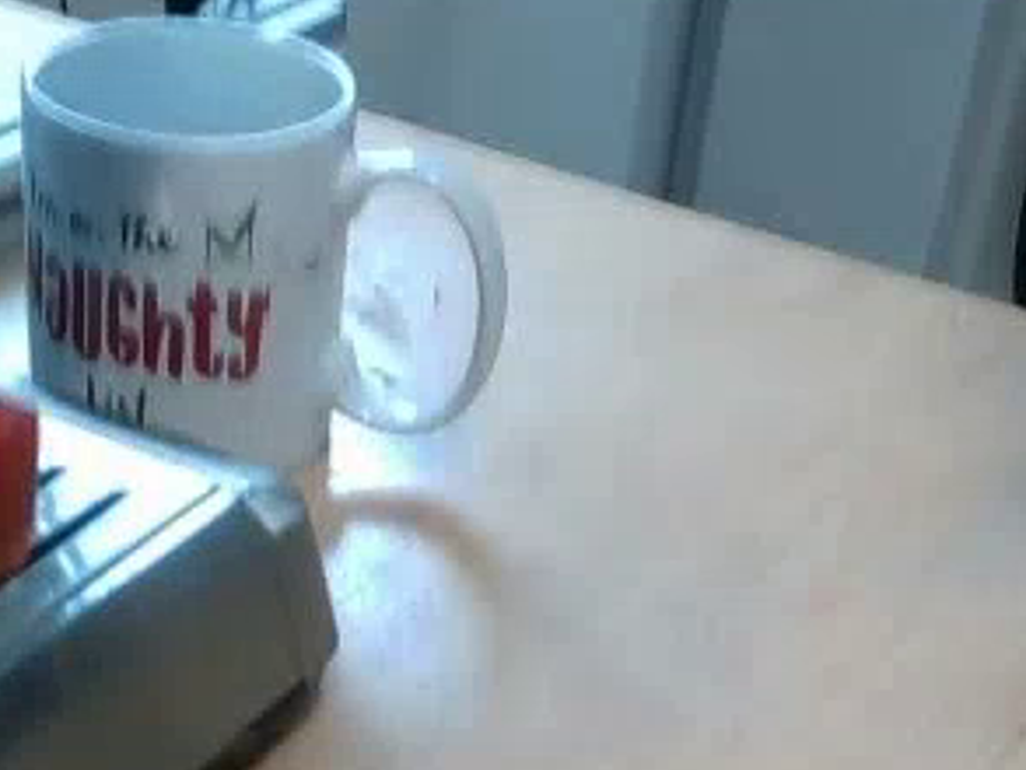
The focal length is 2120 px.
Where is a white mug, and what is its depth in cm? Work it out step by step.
Location: (194, 187)
Edges: (29, 243), (498, 243)
Apparent size = 498 - 29 = 469 px
True size ≈ 11.3 cm
Depth = focal length · true size / apparent size = 2120 · 11.3 / 469 = 51.1 cm
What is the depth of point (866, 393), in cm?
60.5
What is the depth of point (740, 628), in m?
0.504
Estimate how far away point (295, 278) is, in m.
0.512
